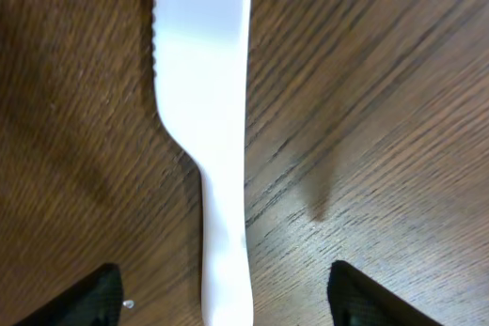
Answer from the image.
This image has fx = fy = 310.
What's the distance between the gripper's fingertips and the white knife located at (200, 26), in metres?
0.071
